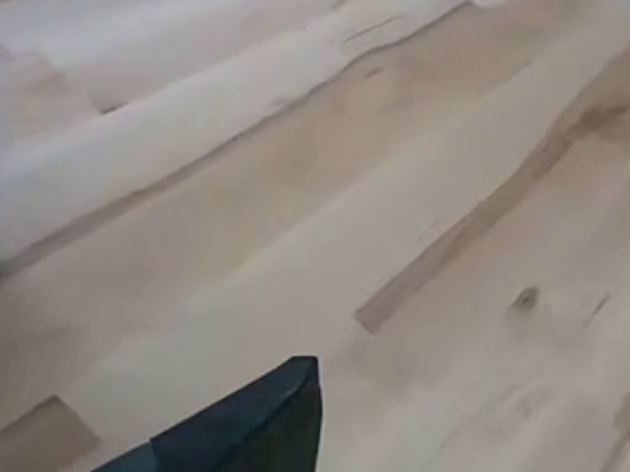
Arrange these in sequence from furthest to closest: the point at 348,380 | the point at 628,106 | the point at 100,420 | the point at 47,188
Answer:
the point at 628,106
the point at 47,188
the point at 348,380
the point at 100,420

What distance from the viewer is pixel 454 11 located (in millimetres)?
408

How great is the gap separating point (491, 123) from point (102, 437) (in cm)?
24.1

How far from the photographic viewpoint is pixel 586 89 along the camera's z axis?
1.300ft

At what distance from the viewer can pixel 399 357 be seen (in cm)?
27.0

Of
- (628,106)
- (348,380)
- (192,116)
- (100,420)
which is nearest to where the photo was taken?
(100,420)

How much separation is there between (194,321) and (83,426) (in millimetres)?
51

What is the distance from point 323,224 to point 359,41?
0.125m

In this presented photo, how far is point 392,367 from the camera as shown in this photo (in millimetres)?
267

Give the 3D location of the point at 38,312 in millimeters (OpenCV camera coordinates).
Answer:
(-92, 27, 254)

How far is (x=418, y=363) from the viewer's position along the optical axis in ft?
0.885

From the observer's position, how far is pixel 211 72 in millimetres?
336

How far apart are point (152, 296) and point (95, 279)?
20 millimetres

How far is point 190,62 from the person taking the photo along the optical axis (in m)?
0.336

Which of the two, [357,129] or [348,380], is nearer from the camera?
[348,380]

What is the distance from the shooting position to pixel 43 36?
326 mm

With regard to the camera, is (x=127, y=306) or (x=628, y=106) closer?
(x=127, y=306)

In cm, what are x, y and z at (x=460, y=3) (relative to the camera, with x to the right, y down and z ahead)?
(9.0, -14.3, 41.5)

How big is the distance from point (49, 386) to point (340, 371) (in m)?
0.097

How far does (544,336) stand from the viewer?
0.948 feet

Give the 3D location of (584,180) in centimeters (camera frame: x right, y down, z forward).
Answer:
(14.5, -3.1, 35.1)

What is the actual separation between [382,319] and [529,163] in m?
0.132

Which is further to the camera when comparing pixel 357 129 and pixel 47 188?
pixel 357 129
